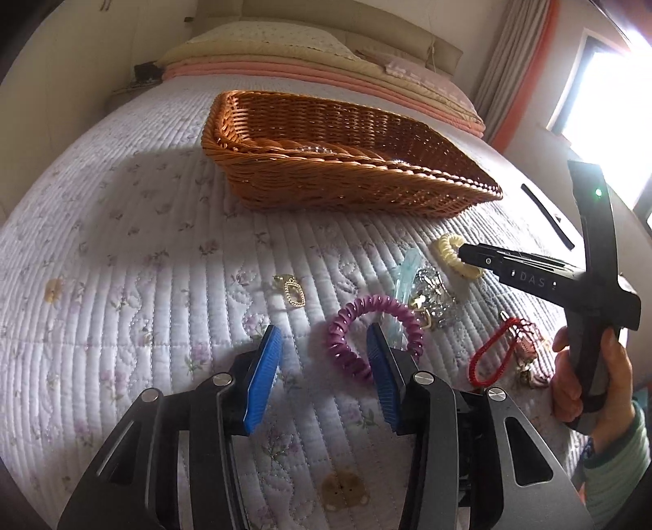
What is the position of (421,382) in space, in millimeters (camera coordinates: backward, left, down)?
(-74, -32, 38)

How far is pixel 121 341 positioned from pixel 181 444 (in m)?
0.062

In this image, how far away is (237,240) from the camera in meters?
0.162

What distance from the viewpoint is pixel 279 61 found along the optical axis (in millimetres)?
747

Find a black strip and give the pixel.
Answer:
[547,215]

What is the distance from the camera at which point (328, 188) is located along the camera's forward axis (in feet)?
0.549

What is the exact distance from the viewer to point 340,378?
119 millimetres

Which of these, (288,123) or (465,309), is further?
(288,123)

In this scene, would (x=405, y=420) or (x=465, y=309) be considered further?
(x=465, y=309)

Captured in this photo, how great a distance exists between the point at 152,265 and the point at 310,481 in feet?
0.484

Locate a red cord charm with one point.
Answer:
(496,351)

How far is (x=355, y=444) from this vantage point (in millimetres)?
97

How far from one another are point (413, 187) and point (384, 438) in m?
0.171

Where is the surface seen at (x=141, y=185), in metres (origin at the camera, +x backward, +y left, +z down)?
(-0.174, 0.168, -0.077)

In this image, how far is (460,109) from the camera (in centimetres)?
107.1

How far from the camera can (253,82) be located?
0.597 metres

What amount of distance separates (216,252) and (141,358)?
0.082 m

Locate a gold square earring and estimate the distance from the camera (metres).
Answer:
(293, 292), 0.148 metres

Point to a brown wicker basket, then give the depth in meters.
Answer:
(326,171), 0.139 meters

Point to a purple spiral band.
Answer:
(351,315)

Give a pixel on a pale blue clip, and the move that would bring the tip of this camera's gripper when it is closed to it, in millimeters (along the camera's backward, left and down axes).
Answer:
(409, 265), offset (-49, -62, -38)

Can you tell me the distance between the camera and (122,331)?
3.89 inches
